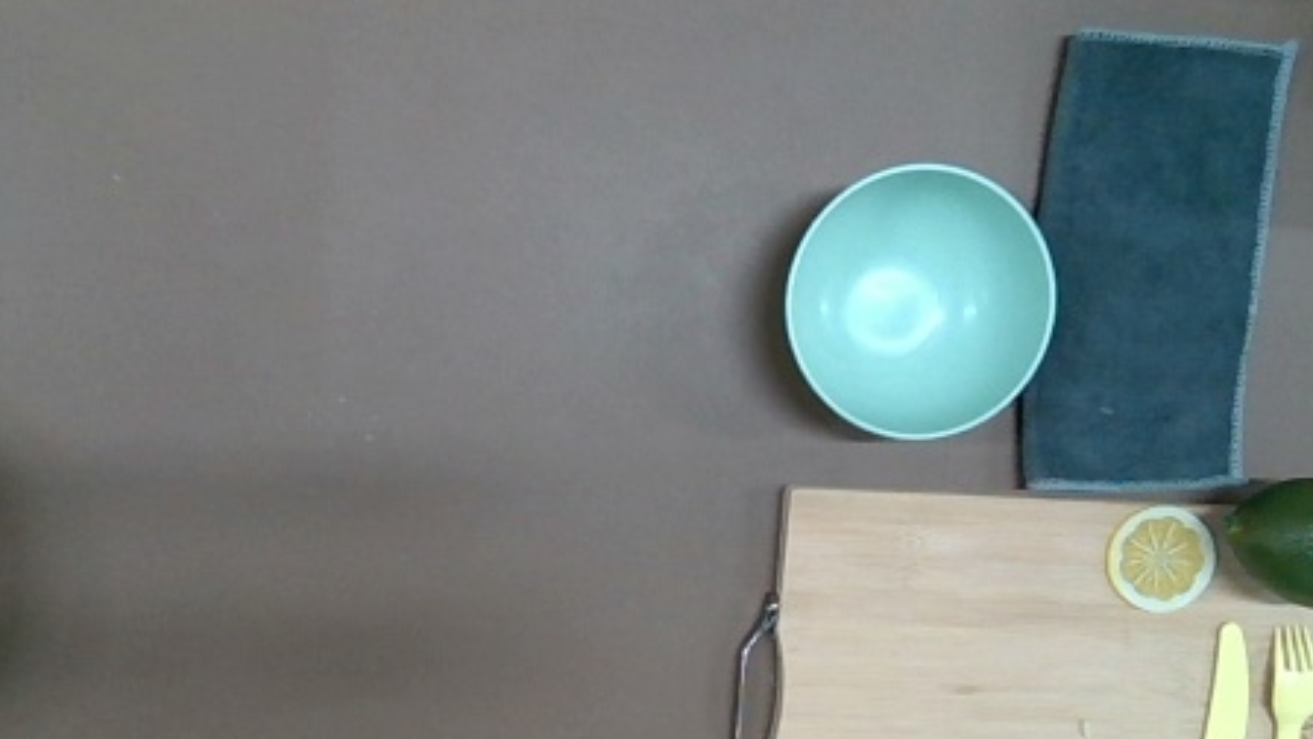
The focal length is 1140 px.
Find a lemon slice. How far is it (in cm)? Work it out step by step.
Position in the image: (1164, 558)
Edge pixels: (1123, 596), (1200, 520)
Size in pixels = √((1200 − 1123)² + (596 − 520)²) = 108 px
Real size ≈ 5.8 cm
Distance = focal length × real size ÷ size in pixels = 1140 × 5.8 ÷ 108 = 61.2 cm
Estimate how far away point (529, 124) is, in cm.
58.5
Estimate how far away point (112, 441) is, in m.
0.604
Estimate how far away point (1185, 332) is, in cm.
60.2
